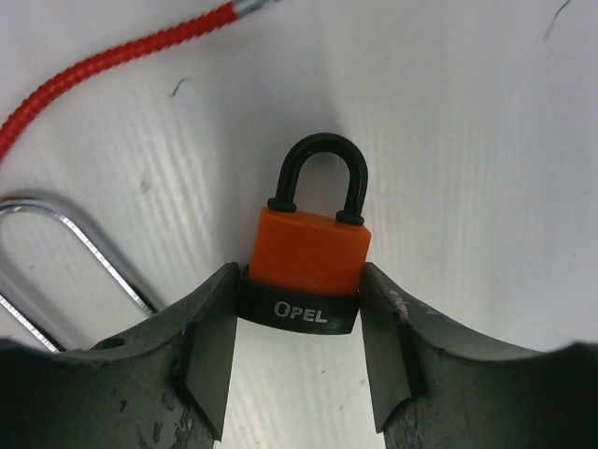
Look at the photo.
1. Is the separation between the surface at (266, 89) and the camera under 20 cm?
yes
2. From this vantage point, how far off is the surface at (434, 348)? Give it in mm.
The distance between the lens and the surface at (434, 348) is 67 mm.
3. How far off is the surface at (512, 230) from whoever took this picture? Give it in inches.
The surface at (512, 230) appears at a camera distance of 6.0 in.
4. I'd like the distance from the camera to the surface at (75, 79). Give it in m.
Measured from the camera, the surface at (75, 79) is 0.118 m away.
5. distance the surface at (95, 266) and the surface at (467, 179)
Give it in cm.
Measured point to point, the surface at (95, 266) and the surface at (467, 179) are 15.0 cm apart.
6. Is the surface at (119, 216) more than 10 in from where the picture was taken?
no
